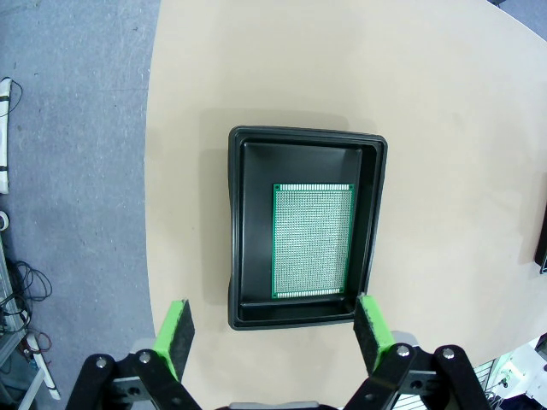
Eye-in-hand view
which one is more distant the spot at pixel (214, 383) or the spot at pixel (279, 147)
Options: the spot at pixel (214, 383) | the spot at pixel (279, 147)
the spot at pixel (214, 383)
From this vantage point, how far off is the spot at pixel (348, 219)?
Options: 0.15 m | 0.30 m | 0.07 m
0.30 m
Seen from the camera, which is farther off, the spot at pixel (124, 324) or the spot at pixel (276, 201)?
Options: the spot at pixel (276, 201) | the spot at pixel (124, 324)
the spot at pixel (124, 324)
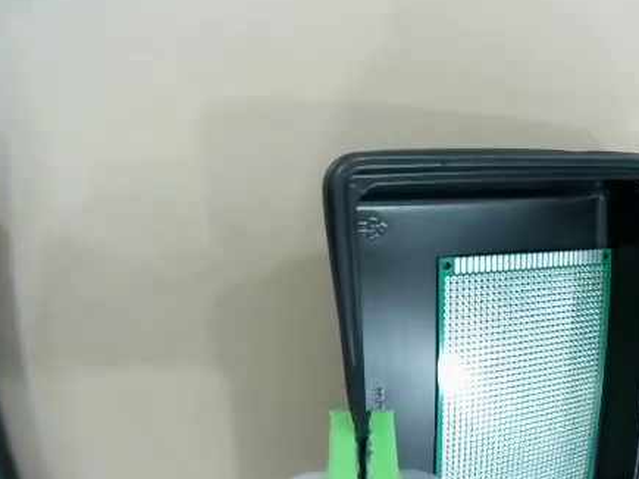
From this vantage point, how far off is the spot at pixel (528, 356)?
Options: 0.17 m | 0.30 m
0.17 m
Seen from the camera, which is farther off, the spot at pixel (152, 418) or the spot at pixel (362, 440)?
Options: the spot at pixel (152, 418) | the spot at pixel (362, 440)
the spot at pixel (152, 418)
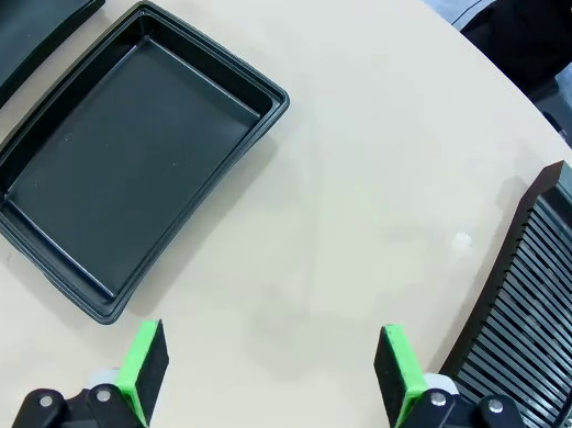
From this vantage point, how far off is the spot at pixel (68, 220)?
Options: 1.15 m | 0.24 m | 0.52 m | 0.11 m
0.24 m
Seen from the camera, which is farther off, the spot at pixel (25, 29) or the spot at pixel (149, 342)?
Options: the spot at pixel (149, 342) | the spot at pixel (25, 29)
the spot at pixel (25, 29)
